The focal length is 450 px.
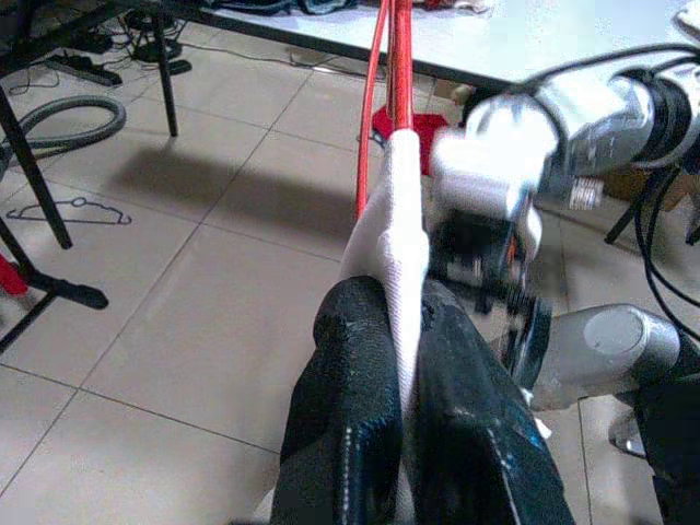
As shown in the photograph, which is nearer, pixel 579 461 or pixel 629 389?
pixel 629 389

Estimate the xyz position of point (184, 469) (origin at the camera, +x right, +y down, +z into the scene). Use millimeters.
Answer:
(-335, 408, 881)

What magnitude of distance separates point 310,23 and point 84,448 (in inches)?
35.14

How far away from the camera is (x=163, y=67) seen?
1.306 metres

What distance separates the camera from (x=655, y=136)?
1.034 ft

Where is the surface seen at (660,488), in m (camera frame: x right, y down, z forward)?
(0.254, 0.185, 0.366)

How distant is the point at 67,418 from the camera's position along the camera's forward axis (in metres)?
0.906

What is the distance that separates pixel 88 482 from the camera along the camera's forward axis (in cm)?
84.7

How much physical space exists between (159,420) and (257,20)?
78.7cm

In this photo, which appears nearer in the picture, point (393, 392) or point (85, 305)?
point (393, 392)

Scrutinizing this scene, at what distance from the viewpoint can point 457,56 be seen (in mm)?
620

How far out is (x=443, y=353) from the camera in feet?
0.211

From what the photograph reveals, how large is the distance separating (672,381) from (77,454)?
0.994m

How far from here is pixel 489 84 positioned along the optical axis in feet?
1.955

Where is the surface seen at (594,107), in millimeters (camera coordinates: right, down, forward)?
(160, -104, 291)

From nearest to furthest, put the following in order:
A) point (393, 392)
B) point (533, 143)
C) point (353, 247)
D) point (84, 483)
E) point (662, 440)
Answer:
point (393, 392)
point (353, 247)
point (533, 143)
point (662, 440)
point (84, 483)

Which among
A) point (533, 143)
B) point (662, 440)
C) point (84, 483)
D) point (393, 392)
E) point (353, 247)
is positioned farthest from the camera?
point (84, 483)

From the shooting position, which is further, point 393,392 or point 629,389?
point 629,389

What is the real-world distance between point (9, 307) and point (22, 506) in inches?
17.51

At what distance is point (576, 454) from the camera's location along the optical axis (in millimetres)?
985

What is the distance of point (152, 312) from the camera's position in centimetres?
106.7

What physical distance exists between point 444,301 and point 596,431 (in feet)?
3.795

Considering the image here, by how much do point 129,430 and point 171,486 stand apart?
0.147 m
